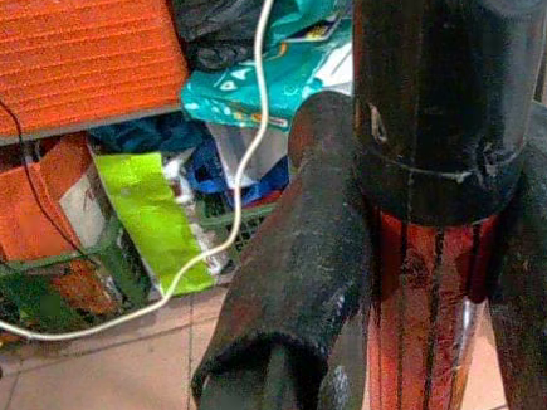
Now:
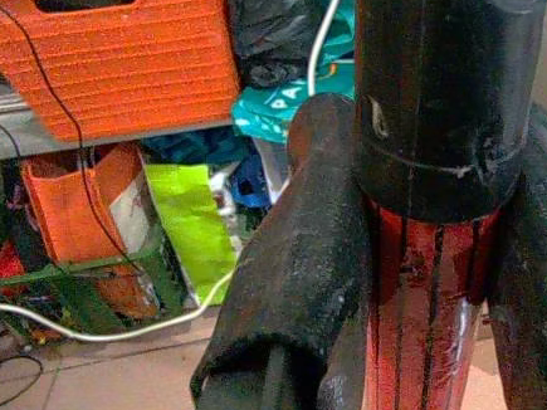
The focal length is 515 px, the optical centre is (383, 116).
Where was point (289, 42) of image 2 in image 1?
[236, 22]
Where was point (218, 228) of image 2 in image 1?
[176, 216]
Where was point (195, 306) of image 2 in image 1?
[159, 297]
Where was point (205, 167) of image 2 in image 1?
[158, 155]
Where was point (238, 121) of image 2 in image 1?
[187, 105]
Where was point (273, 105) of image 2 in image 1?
[222, 87]
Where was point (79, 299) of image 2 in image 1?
[35, 299]
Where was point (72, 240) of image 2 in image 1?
[21, 238]
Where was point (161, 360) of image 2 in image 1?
[127, 353]
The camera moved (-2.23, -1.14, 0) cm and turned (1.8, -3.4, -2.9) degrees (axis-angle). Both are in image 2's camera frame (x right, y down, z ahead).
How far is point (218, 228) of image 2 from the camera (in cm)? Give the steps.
Match in image 1: (176, 216)
Lens distortion: small
With the camera's turn undone = (176, 216) rotated by (-1.8, 3.4, 2.9) degrees = (204, 221)
Parallax in x = 204 - 218 = -14 px
Pixels from centre = 204 - 383 = -179 px
Depth = (focal length * move right - pixels from centre * move ahead) / parallax = (515 * (-2.23) - (-179) * 0) / (-14) = (-1148.45 - 0) / (-14) = -1148.45 / (-14) = 82.0 cm
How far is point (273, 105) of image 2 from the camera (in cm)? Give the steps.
Match in image 1: (222, 87)
Lens distortion: small
With the camera's turn undone = (222, 87) rotated by (-1.8, 3.4, 2.9) degrees = (256, 96)
Parallax in x = 256 - 273 = -17 px
Pixels from centre = 256 - 383 = -127 px
Depth = (focal length * move right - pixels from centre * move ahead) / parallax = (515 * (-2.23) - (-127) * 0) / (-17) = (-1148.45 - 0) / (-17) = -1148.45 / (-17) = 67.6 cm
